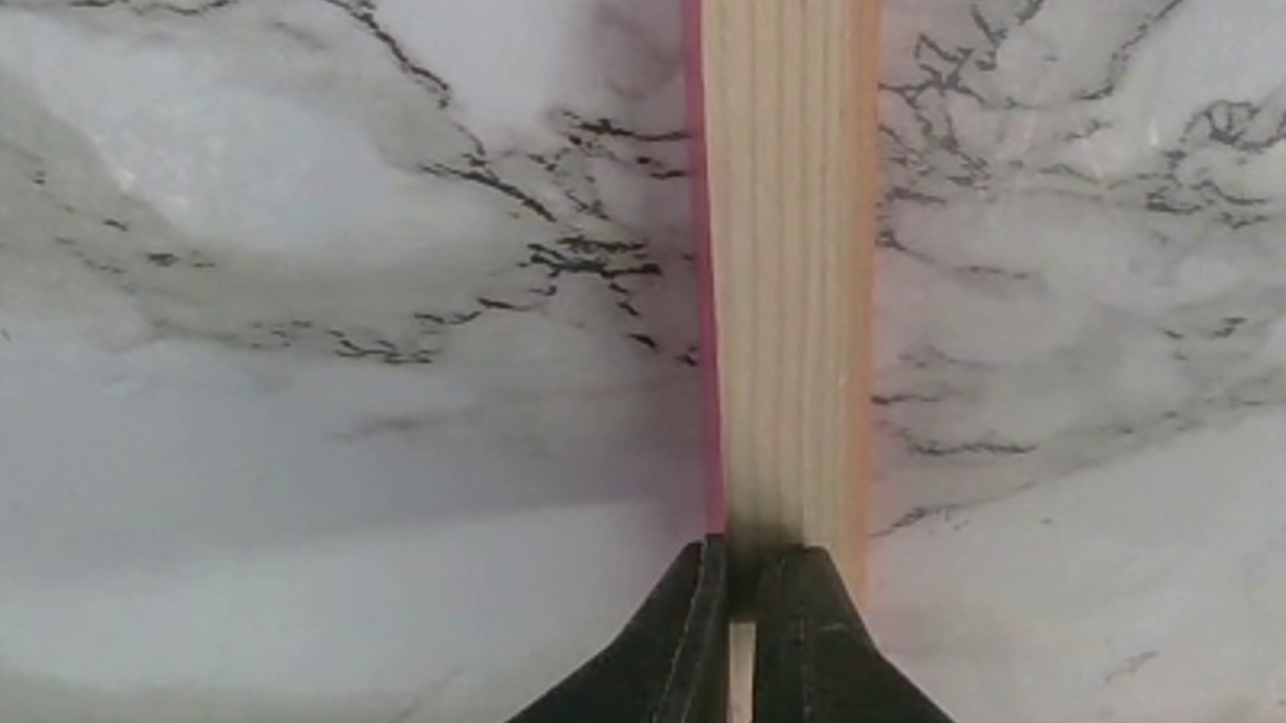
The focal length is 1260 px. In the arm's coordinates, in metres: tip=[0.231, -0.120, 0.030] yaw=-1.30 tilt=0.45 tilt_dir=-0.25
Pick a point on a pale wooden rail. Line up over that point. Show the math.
Pale wooden rail: at (789, 117)
Going straight down, the gripper lands at: (727, 489)
Gap right in the picture ~ 0.005 m
Gap up in the picture ~ 0.054 m
Picture right, in the arm's axes = (cos(yaw), sin(yaw)) = (cos(-1.30), sin(-1.30)) = (0.267, -0.964)
Picture up, in the arm's axes = (-sin(yaw), cos(yaw)) = (0.964, 0.267)
Move = gap right * picture right + gap up * picture up = 0.005 * (0.267, -0.964) + 0.054 * (0.964, 0.267) = (0.053, 0.010) m
New position = tip + move = (0.231, -0.120) + (0.053, 0.010) = (0.284, -0.110) m
Distance to move = sqrt(0.053**2 + 0.010**2) = 0.054 m
Already lined up (within 0.02 m)? 0.054 >= 0.02, so no
